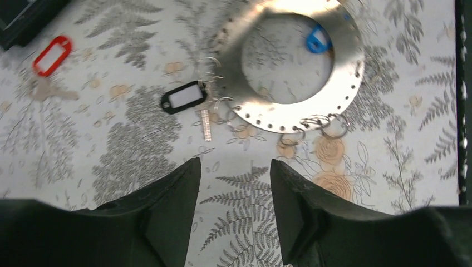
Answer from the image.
Which direction and how far sideways to align the fingertips with the floral cloth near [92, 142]? Answer: Around 141 millimeters left.
distance from camera to the floral cloth? Answer: The depth is 235 millimeters.
How far to the left or right of where the gripper is pointing is the red-tagged key? Answer: About 181 millimeters left.
How much farther forward along the tool axis is the red-tagged key than the fingertips? Answer: Still 140 millimeters.
